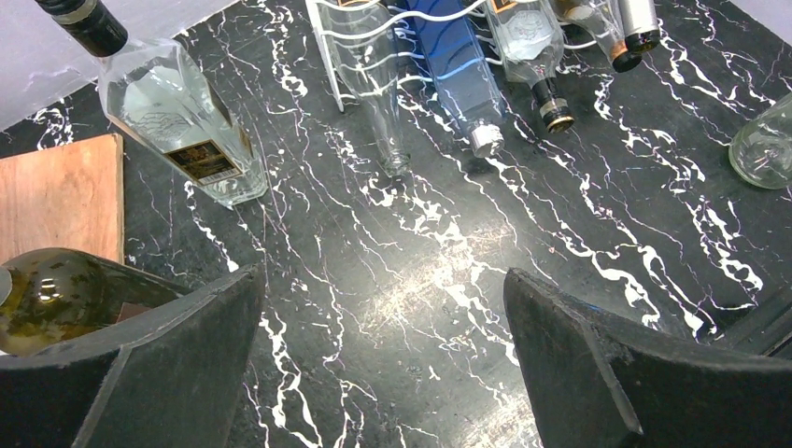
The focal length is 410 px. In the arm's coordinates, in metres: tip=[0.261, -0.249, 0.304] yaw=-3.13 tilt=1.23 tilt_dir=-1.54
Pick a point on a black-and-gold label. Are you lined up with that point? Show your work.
Black-and-gold label: at (202, 159)
Spot straight below the gripper: (400, 341)
Gap right in the image ≈ -0.180 m
Gap up in the image ≈ 0.155 m
Image right, in the arm's axes = (cos(yaw), sin(yaw)) = (cos(-3.13), sin(-3.13)) = (-1.000, -0.012)
Image up, in the arm's axes = (-sin(yaw), cos(yaw)) = (0.012, -1.000)
Move = gap right × image right + gap up × image up = -0.180 × (-1.000, -0.012) + 0.155 × (0.012, -1.000) = (0.182, -0.153) m
Goal = tip + move = (0.261, -0.249) + (0.182, -0.153) = (0.443, -0.402) m
Distance to move = √(0.182² + (-0.153)²) = 0.238 m
Lined up (within 0.02 m)? 0.238 ≥ 0.02, so no
